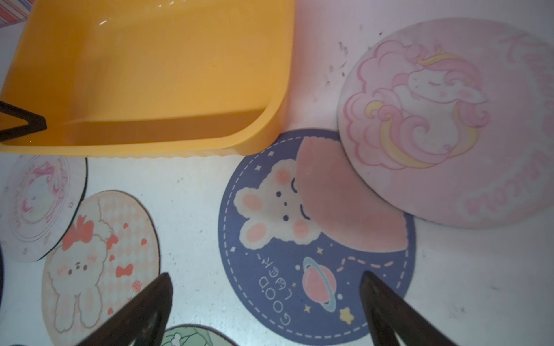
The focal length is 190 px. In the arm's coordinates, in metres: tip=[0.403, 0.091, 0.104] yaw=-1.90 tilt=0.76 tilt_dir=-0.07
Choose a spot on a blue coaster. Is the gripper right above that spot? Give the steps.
Blue coaster: pixel (317, 254)
Where the gripper would land: (293, 258)
Offset right in the image ≈ 0.022 m
Offset up in the image ≈ 0.003 m
Image right, in the arm's axes = (cos(yaw), sin(yaw)) = (cos(-1.90), sin(-1.90)) = (-0.323, -0.946)
Image up, in the arm's axes = (-sin(yaw), cos(yaw)) = (0.946, -0.323)
Move = offset right × image right + offset up × image up = 0.022 × (-0.323, -0.946) + 0.003 × (0.946, -0.323) = (-0.004, -0.022) m
Goal = tip + move = (0.403, 0.091) + (-0.004, -0.022) = (0.399, 0.069) m
Length of the move = √((-0.004)² + (-0.022)²) = 0.022 m
Lined up (within 0.02 m)? 0.022 ≥ 0.02, so no
